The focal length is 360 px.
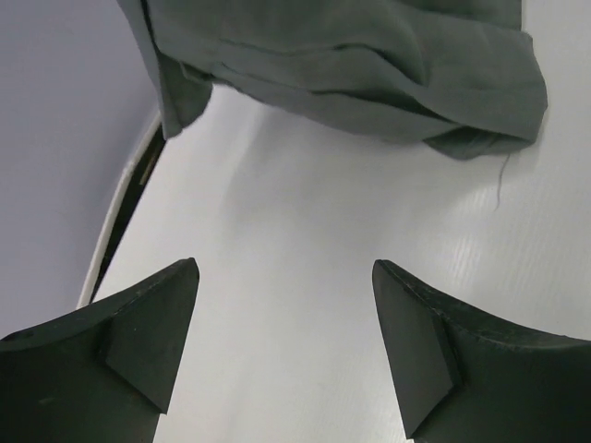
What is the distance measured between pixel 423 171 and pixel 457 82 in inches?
4.12

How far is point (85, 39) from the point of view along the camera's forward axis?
51.8cm

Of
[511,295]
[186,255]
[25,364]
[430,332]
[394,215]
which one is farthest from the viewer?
[186,255]

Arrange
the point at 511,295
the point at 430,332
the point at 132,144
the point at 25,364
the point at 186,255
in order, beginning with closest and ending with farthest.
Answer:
1. the point at 25,364
2. the point at 430,332
3. the point at 511,295
4. the point at 186,255
5. the point at 132,144

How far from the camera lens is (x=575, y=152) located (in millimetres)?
339

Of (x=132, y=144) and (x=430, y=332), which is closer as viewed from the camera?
(x=430, y=332)

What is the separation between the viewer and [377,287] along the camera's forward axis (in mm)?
143

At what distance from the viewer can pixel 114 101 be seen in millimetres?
584

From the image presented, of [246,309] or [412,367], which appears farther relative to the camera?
[246,309]

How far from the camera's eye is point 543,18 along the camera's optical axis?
39.4 cm

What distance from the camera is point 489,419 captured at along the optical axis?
65 mm

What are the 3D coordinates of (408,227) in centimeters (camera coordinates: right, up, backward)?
(11.8, -0.1, -38.4)

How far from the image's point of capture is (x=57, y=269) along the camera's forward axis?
1.822 feet

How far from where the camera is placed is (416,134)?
364mm

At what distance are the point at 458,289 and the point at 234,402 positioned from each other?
10.70 inches

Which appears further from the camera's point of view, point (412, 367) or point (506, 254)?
point (506, 254)

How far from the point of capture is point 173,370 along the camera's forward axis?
123 millimetres

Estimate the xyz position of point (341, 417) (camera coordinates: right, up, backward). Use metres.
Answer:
(0.042, -0.188, -0.353)

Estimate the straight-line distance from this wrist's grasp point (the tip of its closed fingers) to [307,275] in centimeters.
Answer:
27.0

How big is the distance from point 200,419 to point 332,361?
0.18 meters

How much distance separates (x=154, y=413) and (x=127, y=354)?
2.9 cm

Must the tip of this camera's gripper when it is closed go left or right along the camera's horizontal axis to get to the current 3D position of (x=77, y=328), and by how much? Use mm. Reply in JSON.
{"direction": "left", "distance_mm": 43}

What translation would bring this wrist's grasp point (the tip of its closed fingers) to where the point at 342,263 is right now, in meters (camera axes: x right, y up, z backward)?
(0.055, -0.025, -0.253)

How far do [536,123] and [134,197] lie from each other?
0.59 meters

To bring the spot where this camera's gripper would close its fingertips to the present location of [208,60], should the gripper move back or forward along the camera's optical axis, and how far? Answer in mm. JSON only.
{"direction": "forward", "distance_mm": 140}

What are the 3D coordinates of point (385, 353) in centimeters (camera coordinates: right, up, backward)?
(8.6, -12.5, -35.4)

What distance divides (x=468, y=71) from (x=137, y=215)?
1.641 ft
